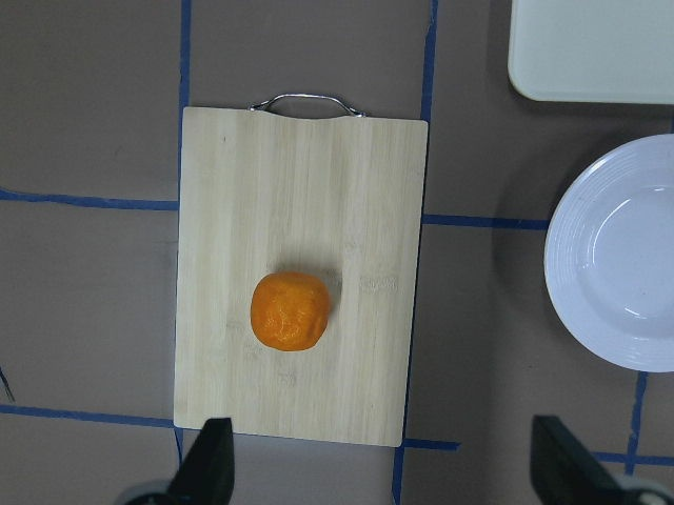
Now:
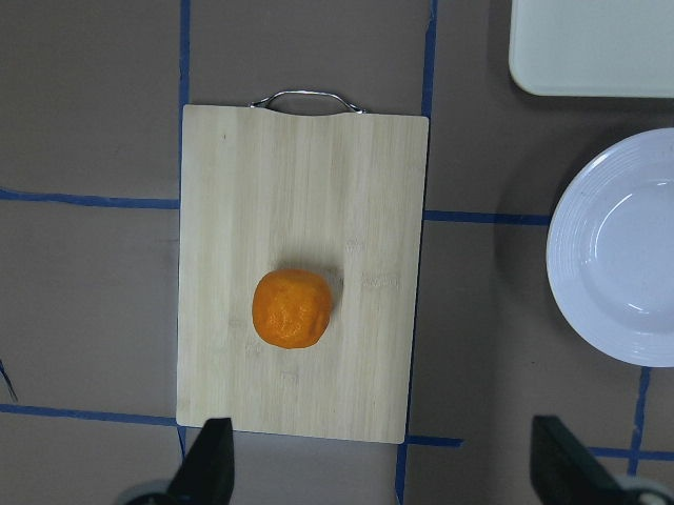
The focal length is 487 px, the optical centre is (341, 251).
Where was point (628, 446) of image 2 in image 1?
[624, 451]
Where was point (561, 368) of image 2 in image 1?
[559, 373]
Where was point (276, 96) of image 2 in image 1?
[276, 99]
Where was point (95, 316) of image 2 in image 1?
[93, 317]
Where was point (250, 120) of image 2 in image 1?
[249, 123]
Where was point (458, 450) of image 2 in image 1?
[455, 454]
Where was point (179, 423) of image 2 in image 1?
[176, 425]
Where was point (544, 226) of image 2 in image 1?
[543, 231]
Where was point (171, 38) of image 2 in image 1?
[171, 40]
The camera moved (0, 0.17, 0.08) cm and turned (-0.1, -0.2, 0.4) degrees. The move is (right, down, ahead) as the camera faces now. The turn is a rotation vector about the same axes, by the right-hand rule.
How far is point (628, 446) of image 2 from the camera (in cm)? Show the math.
Same point in image 1: (624, 451)
Lens distortion: small
Without the rotation = (624, 451) rotated by (0.1, 0.2, -0.4) degrees = (627, 448)
Parallax in y = 448 − 446 = 2 px, too small to triangulate
Estimated depth ≈ 50.6 cm
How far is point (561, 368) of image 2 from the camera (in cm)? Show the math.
Same point in image 1: (559, 373)
Lens distortion: small
Without the rotation = (559, 373) rotated by (0.1, 0.2, -0.4) degrees = (562, 371)
Parallax in y = 371 − 368 = 3 px, too small to triangulate
Estimated depth ≈ 49.9 cm
